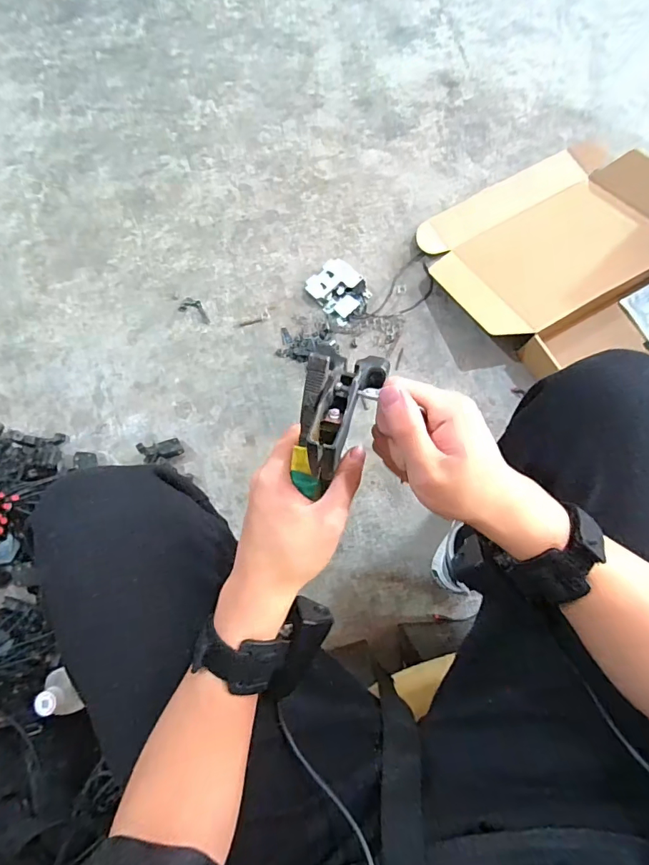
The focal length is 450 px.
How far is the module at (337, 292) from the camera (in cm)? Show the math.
Edge pixels: (320, 269), (362, 314)
Actual size: about 12.5 cm
Size in pixels = sqrt((362 - 320)^2 + (314 - 269)^2) = 62 px
Distance = focal length * actual size / size in pixels = 450 * 12.5 / 62 = 90.7 cm
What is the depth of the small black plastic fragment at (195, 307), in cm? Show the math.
Edge pixels: (178, 305), (210, 322)
Actual size: about 7.3 cm
Size in pixels = sqrt((210 - 178)^2 + (322 - 305)^2) = 36 px
Distance = focal length * actual size / size in pixels = 450 * 7.3 / 36 = 91.2 cm
